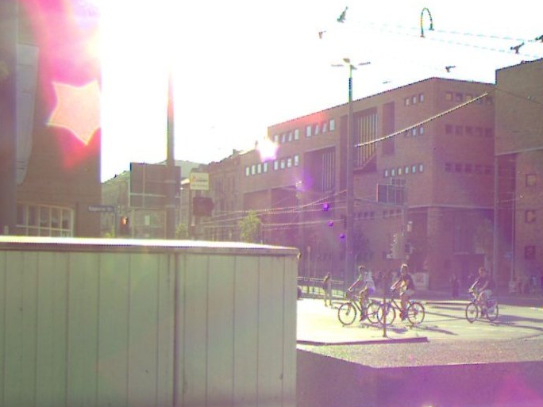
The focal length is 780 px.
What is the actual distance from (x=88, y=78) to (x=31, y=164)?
3.52 metres

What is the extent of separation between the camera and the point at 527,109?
72767 mm

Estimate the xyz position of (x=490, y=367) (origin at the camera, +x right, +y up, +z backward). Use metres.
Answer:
(3.43, -2.47, -11.84)

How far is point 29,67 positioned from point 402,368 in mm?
15572

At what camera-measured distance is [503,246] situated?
219ft

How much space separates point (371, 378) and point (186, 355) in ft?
12.2

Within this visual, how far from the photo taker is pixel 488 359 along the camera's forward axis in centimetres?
1305

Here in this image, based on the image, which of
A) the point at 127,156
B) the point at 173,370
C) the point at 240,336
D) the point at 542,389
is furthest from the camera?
the point at 127,156

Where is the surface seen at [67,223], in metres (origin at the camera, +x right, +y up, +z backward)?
(-7.67, -0.79, -30.76)

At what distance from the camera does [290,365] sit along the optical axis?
12471 millimetres

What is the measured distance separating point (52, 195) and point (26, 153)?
1602 mm

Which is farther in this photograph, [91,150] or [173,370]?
[91,150]

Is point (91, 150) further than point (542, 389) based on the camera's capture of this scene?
Yes

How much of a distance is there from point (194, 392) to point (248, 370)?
218 centimetres

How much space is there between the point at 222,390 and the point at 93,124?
20113 mm

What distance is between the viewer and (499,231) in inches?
2674

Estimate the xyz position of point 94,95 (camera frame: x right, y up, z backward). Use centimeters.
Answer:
(-614, 359, -2875)

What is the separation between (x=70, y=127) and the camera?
93.3 feet

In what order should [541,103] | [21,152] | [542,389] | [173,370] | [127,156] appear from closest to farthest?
[542,389]
[173,370]
[21,152]
[127,156]
[541,103]

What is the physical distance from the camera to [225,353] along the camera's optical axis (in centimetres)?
1382

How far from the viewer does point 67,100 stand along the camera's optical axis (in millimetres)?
28419

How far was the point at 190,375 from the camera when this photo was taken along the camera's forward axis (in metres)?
11.4
